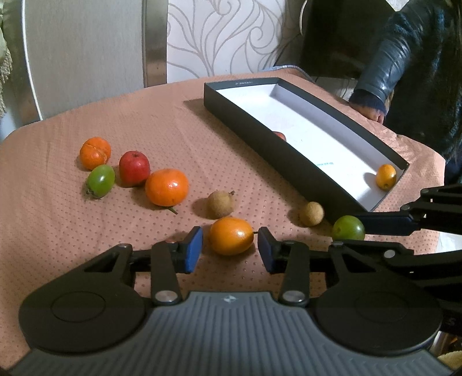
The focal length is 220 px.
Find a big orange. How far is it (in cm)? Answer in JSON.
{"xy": [167, 186], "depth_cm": 17.7}
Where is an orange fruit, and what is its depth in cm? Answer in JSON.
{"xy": [95, 151], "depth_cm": 20.4}
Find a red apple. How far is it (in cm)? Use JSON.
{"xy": [133, 163], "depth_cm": 19.3}
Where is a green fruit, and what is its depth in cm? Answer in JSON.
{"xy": [347, 227], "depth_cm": 14.0}
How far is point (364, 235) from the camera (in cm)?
14.1
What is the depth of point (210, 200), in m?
0.184
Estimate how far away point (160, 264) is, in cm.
8.2
